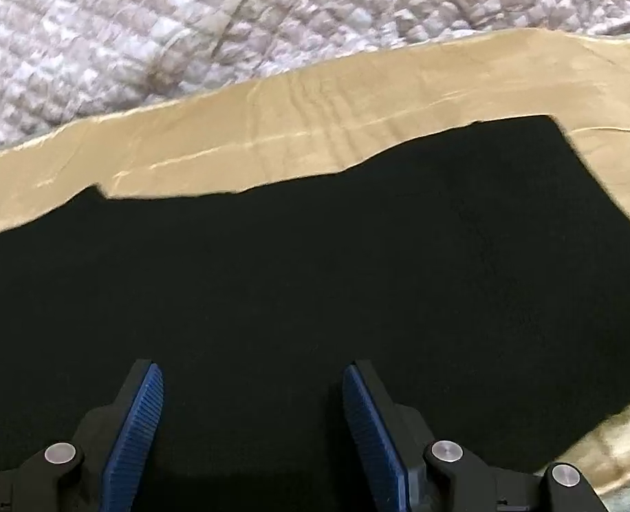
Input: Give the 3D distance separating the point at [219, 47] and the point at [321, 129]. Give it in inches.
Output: That's roughly 9.9 in.
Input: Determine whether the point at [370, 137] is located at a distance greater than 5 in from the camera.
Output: Yes.
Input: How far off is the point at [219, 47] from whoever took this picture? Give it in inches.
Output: Somewhere near 18.7 in.
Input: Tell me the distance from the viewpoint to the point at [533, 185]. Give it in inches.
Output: Roughly 7.2 in from the viewpoint.
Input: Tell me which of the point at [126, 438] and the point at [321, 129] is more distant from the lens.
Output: The point at [321, 129] is further away.
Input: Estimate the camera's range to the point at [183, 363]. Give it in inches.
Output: Roughly 5.9 in from the viewpoint.
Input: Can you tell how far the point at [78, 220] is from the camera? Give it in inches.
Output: Roughly 9.5 in.
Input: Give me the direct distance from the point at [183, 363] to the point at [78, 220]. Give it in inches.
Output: About 6.0 in apart.
